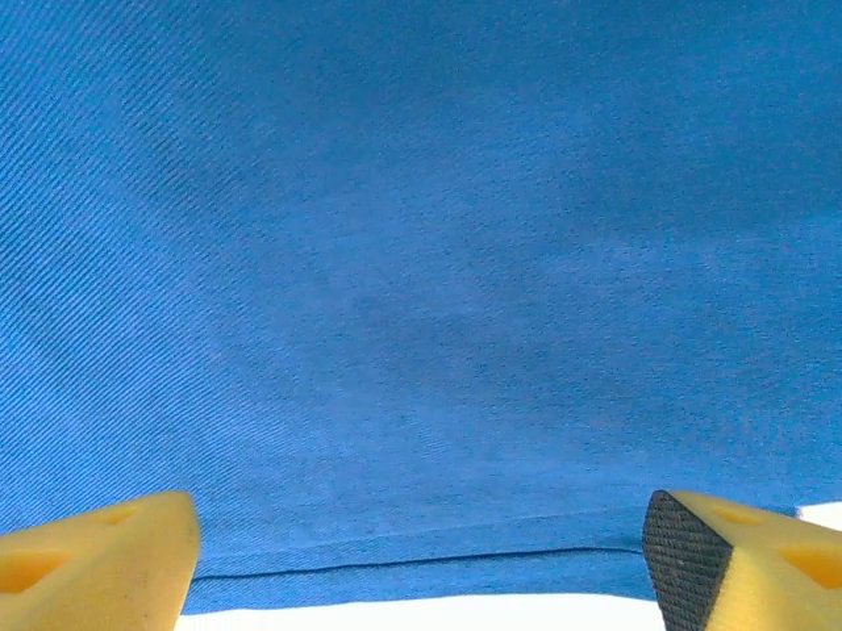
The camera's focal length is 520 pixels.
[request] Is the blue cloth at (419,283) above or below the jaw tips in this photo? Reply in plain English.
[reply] The blue cloth at (419,283) appears above the jaw tips in the photo.
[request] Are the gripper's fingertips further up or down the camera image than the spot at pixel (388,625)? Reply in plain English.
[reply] In the camera image, the gripper's fingertips appear further up.
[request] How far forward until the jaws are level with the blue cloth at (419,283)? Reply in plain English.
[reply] Looks like 5.9 centimetres.
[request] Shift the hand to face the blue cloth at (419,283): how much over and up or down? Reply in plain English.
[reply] I'd say 0.1 centimetres left and 2.2 centimetres up.
